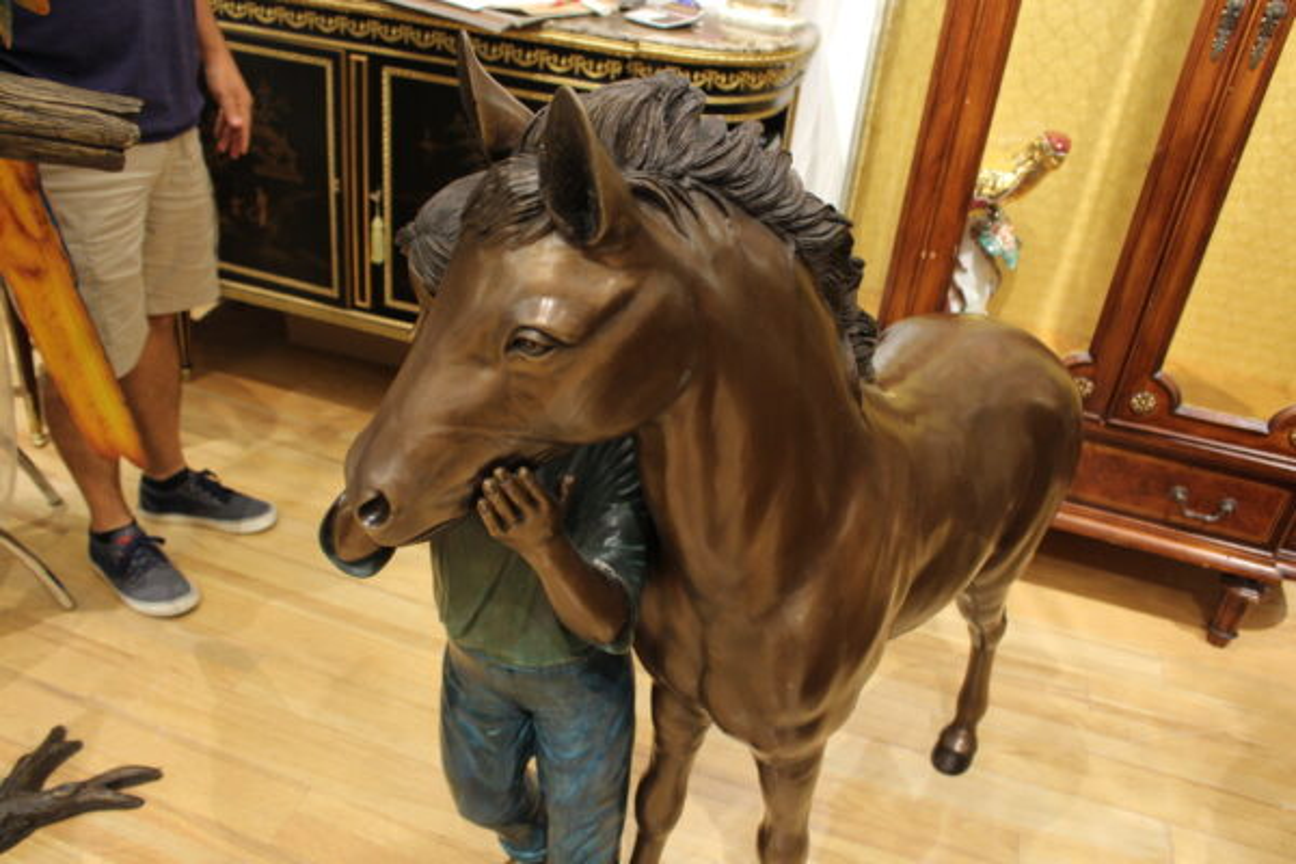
(1) Compute the depth of pixel column 482, row 340 in camera coordinates.
Solution: 1.29 meters
(2) Guess how far the gray sneaker located at column 204, row 504 is from the lens.
Solution: 2.92 meters
(3) Would you say pixel column 895, row 227 sits under 5.5 meters away from the camera? Return a boolean.
Solution: true
(4) please estimate depth for pixel column 752, row 219
Solution: 1.38 meters
(5) depth of pixel column 1076, row 722
Solution: 2.60 meters
